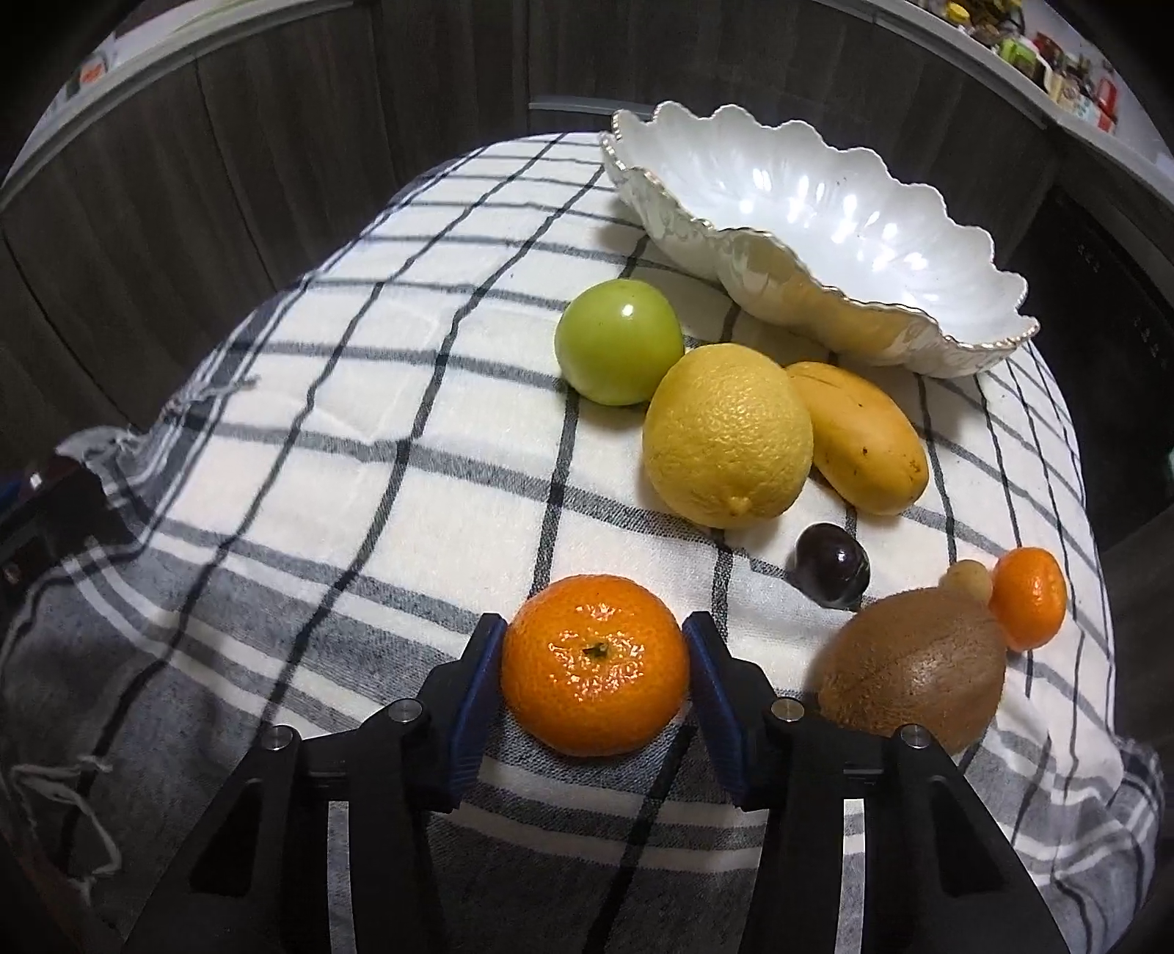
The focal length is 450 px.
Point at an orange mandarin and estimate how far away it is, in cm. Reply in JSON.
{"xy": [596, 665], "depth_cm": 9.4}
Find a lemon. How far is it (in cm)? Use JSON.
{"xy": [728, 435], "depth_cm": 11.6}
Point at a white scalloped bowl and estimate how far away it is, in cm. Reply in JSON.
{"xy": [822, 221], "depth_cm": 27.0}
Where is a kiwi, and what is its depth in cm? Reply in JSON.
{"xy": [914, 668], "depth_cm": 8.9}
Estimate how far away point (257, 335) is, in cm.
19.2
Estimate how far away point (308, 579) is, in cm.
13.4
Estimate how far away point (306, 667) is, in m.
0.120
